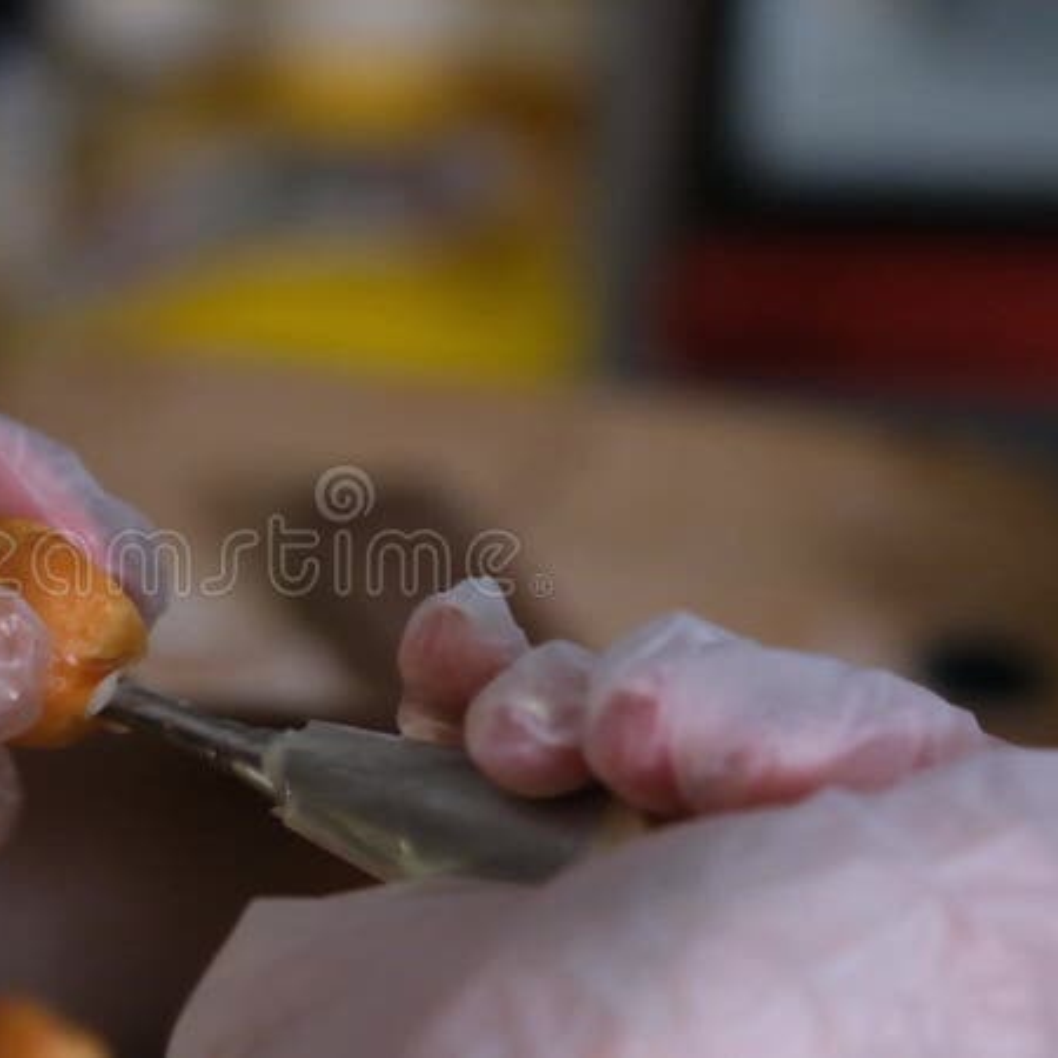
The estimated depth of the piping bag from the camera is 390 mm.
